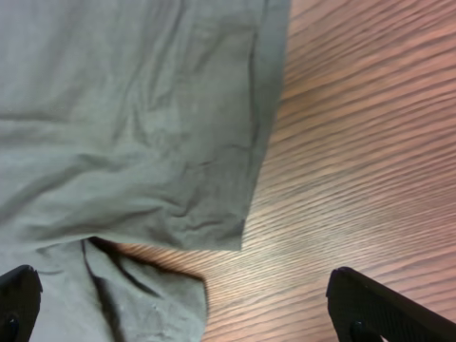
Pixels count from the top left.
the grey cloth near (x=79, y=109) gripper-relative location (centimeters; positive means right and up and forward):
[-8.7, 1.1, 18.0]
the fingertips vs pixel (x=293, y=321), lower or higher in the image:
higher
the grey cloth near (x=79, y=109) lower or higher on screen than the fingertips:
higher
